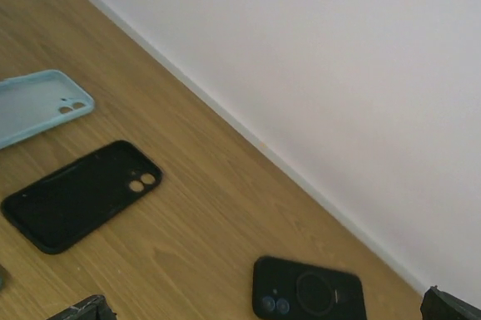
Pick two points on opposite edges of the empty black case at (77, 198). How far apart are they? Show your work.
True size ≈ 15.4 cm
Edge pixels: (21, 232), (147, 157)
Size in pixels = √((147 - 21)² + (232 - 157)²) = 147 px
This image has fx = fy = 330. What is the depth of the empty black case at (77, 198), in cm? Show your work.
Depth = focal length × true size / size in pixels = 330 × 15.4 / 147 = 34.6 cm
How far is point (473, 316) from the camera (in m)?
0.074
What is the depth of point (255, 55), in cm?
44.5
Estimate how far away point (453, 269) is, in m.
0.460
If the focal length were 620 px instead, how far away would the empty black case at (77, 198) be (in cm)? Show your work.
Depth = focal length × true size / size in pixels = 620 × 15.4 / 147 = 65.0 cm
